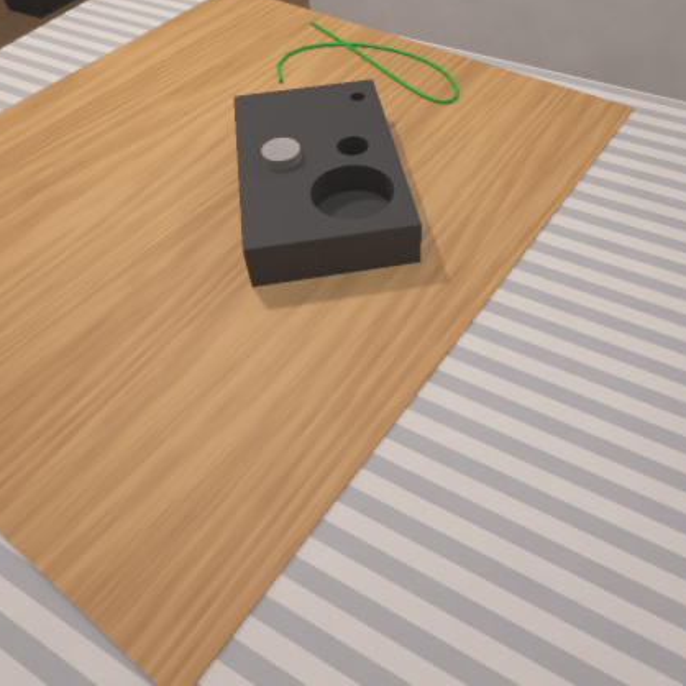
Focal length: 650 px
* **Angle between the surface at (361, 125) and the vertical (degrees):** 90
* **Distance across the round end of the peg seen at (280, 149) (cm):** 2.2
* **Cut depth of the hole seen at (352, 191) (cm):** 1.9
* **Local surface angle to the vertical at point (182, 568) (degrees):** 90
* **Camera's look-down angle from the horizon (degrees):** 53
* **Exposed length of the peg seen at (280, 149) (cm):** 0.7
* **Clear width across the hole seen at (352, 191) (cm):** 4.7
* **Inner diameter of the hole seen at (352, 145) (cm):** 1.9
